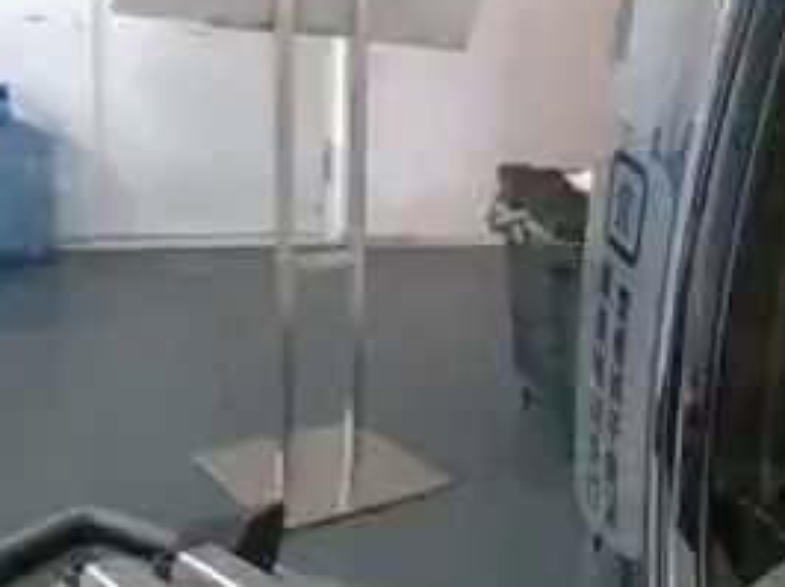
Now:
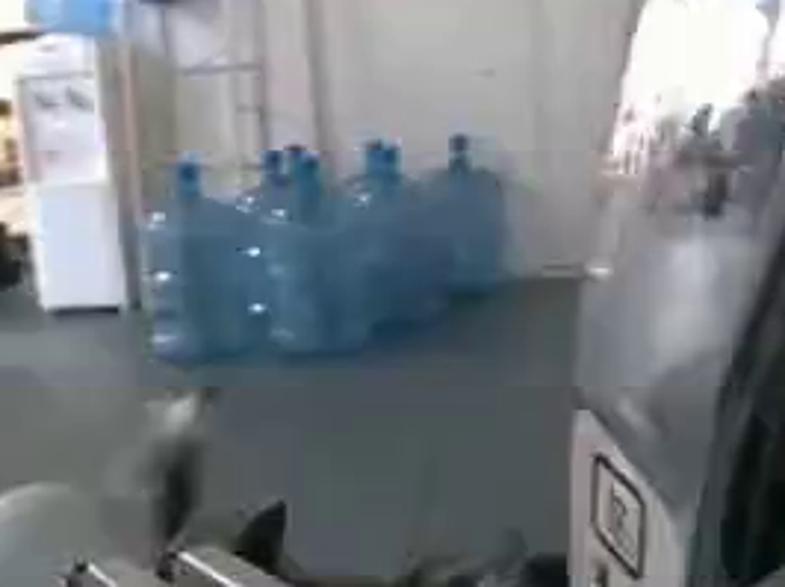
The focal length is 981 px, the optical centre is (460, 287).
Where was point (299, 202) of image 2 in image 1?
out of view
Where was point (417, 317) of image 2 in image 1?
out of view
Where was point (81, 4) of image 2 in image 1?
out of view
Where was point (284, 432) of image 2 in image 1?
out of view
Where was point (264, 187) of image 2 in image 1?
out of view
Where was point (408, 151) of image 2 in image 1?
out of view
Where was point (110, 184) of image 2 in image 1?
out of view
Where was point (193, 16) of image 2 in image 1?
out of view
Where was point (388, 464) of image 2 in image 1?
out of view
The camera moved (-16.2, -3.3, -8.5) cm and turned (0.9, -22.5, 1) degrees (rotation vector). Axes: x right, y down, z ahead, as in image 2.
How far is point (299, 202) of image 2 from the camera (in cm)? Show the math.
In image 1: out of view, so can't triangulate
Depth by eye ≈ 262.6 cm
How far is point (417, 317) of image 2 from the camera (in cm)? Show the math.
In image 1: out of view, so can't triangulate
Depth by eye ≈ 289.9 cm
